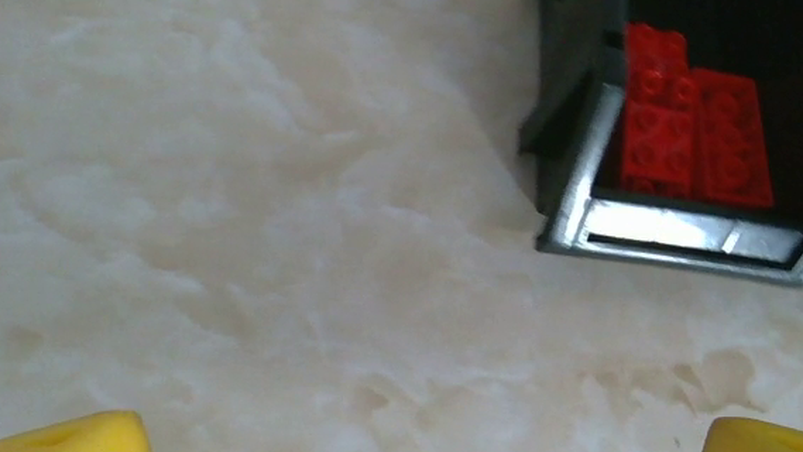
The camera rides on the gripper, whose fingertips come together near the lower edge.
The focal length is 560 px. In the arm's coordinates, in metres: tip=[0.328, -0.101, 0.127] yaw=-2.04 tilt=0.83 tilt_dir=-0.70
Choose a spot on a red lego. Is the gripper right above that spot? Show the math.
Red lego: pixel (733, 168)
Going straight down, the gripper lands at: (348, 443)
Error right in the image ≈ 0.159 m
Error up in the image ≈ 0.112 m
Image right, in the arm's axes = (cos(yaw), sin(yaw)) = (cos(-2.04), sin(-2.04)) = (-0.452, -0.892)
Image up, in the arm's axes = (-sin(yaw), cos(yaw)) = (0.892, -0.452)
Move = error right * image right + error up * image up = 0.159 * (-0.452, -0.892) + 0.112 * (0.892, -0.452) = (0.028, -0.192) m
Goal = tip + move = (0.328, -0.101) + (0.028, -0.192) = (0.356, -0.293) m
Length of the move = sqrt(0.028^2 + (-0.192)^2) = 0.194 m
Lined up (within 0.02 m)? 0.194 >= 0.02, so no
